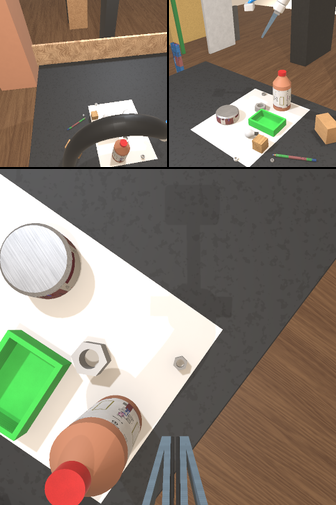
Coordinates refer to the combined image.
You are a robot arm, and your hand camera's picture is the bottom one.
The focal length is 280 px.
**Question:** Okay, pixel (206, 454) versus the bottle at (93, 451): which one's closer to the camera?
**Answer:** bottle at (93, 451)

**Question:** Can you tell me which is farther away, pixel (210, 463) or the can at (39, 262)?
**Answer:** pixel (210, 463)

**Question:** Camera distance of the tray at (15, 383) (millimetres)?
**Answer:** 363

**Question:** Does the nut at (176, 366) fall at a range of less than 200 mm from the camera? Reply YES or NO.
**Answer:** NO

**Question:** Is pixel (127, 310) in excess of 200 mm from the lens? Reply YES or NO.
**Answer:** YES

